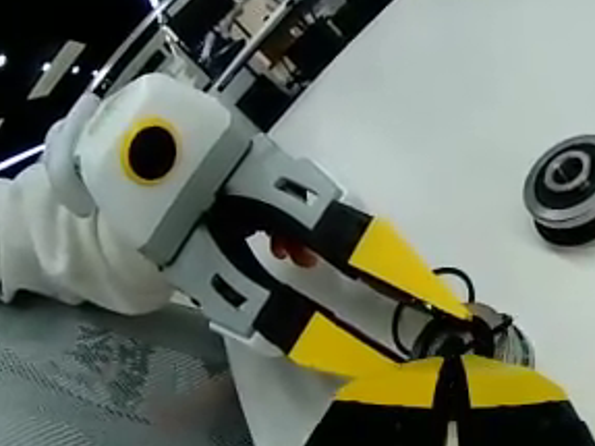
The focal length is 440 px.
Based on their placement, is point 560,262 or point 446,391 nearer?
point 446,391

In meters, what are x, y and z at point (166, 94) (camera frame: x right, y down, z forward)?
(-0.057, -0.050, 0.174)

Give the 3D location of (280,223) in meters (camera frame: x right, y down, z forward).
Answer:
(-0.007, 0.000, 0.185)

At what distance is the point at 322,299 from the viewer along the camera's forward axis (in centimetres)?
25.3

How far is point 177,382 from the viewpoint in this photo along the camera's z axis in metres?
0.29

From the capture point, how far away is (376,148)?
0.32 m

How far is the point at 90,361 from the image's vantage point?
0.28 metres

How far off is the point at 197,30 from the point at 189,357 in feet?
12.25

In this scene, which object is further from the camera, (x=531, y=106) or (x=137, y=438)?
(x=137, y=438)

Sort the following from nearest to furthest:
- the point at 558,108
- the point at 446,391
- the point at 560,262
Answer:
the point at 446,391, the point at 560,262, the point at 558,108

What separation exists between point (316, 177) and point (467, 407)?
0.12m

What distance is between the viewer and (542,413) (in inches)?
2.92

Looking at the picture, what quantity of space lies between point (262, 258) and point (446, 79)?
20.4cm

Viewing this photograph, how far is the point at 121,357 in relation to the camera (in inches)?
11.50

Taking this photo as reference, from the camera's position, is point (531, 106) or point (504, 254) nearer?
point (504, 254)

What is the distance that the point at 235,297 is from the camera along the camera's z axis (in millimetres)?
179

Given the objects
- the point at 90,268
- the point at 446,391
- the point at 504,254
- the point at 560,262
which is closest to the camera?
the point at 446,391

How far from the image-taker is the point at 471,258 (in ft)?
0.58

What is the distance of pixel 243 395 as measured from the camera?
10.17 inches

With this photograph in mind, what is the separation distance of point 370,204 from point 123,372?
0.692ft

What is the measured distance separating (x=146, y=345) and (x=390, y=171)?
0.729 ft

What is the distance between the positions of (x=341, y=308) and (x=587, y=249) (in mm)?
134

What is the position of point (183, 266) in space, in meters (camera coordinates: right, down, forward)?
(-0.053, 0.021, 0.197)
